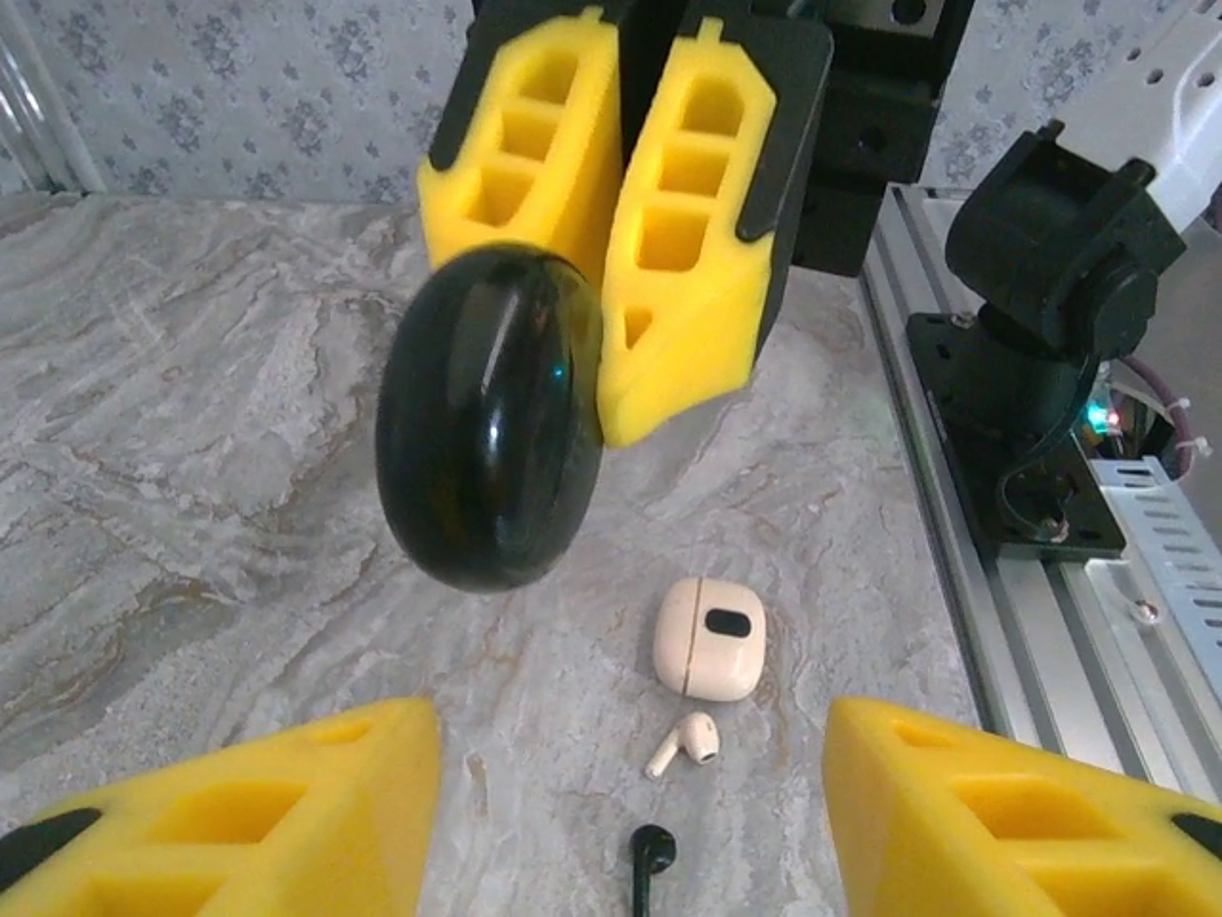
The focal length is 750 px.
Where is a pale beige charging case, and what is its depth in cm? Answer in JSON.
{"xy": [711, 637], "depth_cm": 30.2}
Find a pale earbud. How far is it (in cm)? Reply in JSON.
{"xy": [682, 742], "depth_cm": 29.3}
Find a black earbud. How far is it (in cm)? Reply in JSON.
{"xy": [653, 849], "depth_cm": 26.1}
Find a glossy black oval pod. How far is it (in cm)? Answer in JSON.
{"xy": [487, 423], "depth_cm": 8.0}
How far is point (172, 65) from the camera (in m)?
0.64
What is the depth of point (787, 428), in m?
0.43
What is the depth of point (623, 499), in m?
0.39
